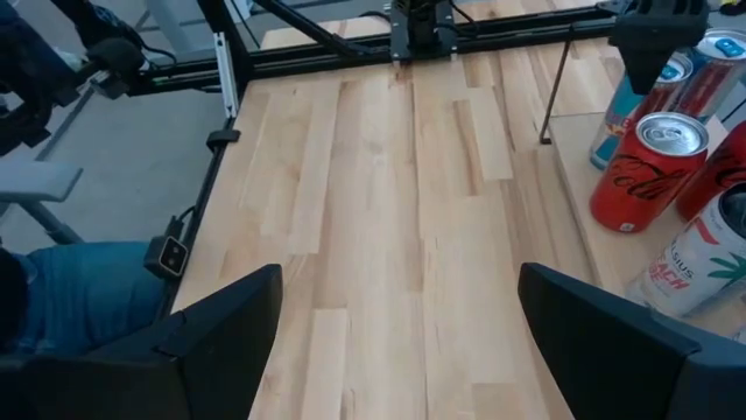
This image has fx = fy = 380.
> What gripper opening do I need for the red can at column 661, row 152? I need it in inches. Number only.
2.6
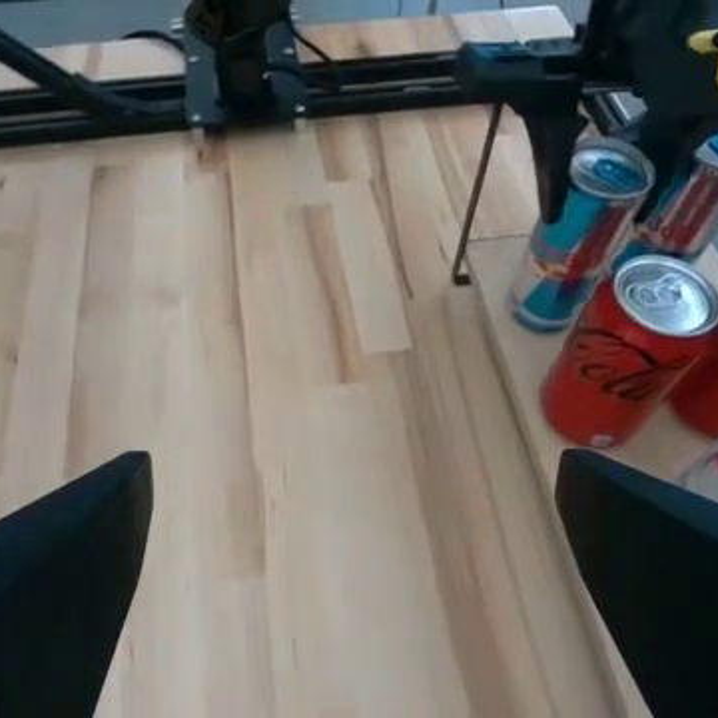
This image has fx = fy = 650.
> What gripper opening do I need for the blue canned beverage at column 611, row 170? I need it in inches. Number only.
1.8
